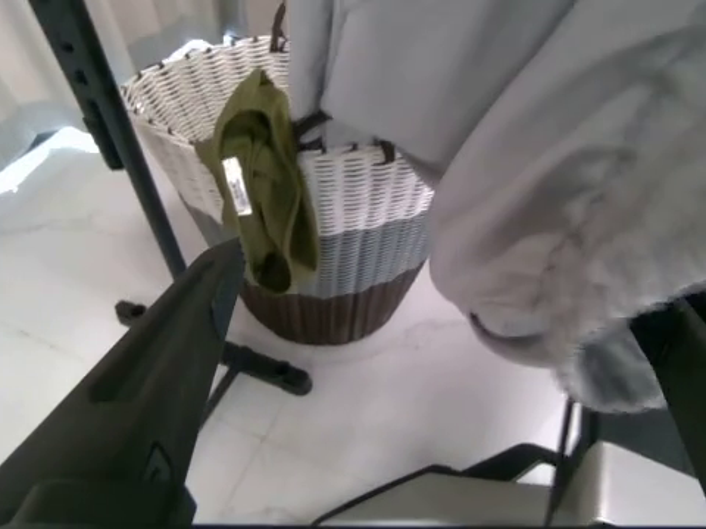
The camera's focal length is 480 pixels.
### Find the depth of the spot at column 284, row 316. A rough figure will do.
87 cm

### what is distance of the spot at column 478, row 479 to the camera
A rough figure will do.
55 cm

### Which one is more in the foreground, the spot at column 130, row 210 or the spot at column 159, row 238?
The spot at column 159, row 238

### Along the viewing direction, how far away is the spot at column 19, row 269? A rough figure will do.
106 cm

### How far off is the spot at column 19, row 269 from the spot at column 469, row 394? A rough figure will do.
97 cm

### Please tell me the depth of the spot at column 469, row 394 as seen from the camera. A rough figure will do.
88 cm

### What's the camera depth reading for the spot at column 387, row 172? A rough figure will do.
62 cm

